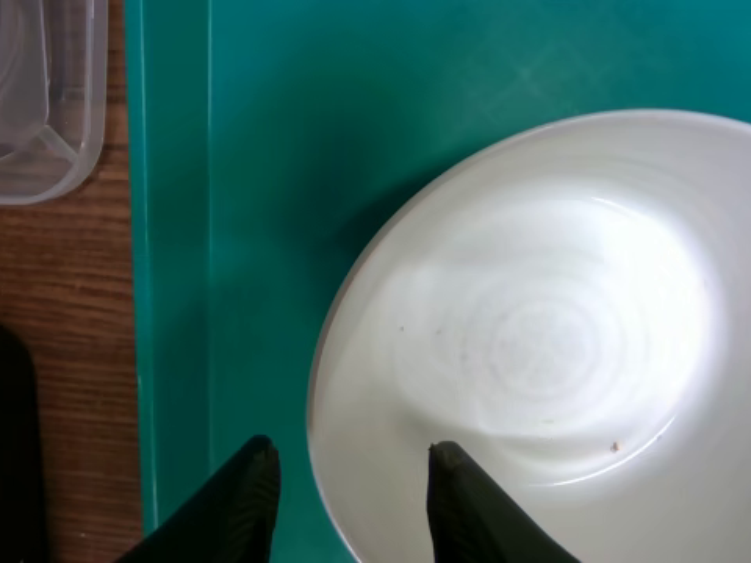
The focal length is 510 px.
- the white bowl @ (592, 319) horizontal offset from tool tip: 2.5 inches right
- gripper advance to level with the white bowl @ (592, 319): 1.8 inches
